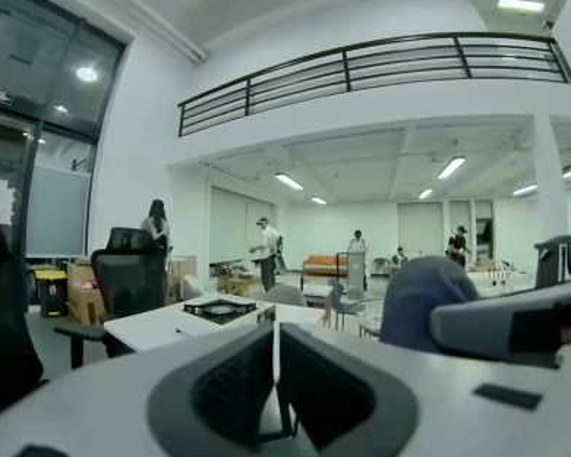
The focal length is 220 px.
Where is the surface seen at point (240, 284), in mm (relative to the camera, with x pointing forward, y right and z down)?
(4768, -980, 1256)

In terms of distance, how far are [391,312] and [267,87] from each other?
3.552 metres

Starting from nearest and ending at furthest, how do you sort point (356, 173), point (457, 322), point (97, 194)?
point (457, 322) → point (97, 194) → point (356, 173)

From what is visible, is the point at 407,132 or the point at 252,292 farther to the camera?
the point at 252,292

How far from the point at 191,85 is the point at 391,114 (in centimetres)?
382.7

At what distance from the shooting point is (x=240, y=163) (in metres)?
4.170

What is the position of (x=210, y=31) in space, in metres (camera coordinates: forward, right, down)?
(3.077, -1.370, -3.638)

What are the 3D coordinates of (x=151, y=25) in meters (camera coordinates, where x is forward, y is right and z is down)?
(2.595, -2.333, -3.548)

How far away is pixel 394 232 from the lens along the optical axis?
19.747 ft

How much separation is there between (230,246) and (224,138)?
2949 mm

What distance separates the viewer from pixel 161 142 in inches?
132.26

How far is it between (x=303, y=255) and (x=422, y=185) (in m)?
3.861

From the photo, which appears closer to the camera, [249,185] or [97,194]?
[97,194]

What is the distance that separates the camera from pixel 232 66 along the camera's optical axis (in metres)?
3.289

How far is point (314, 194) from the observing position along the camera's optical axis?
584.9 centimetres

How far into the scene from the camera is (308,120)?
8.082 feet

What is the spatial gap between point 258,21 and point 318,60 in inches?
63.54

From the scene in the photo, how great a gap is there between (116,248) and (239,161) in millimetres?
3280

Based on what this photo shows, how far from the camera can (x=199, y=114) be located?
3444 mm

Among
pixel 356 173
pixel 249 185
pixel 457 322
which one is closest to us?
pixel 457 322

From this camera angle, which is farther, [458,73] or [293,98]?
[293,98]

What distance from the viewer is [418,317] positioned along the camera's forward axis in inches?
5.04

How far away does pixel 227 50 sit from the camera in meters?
3.398
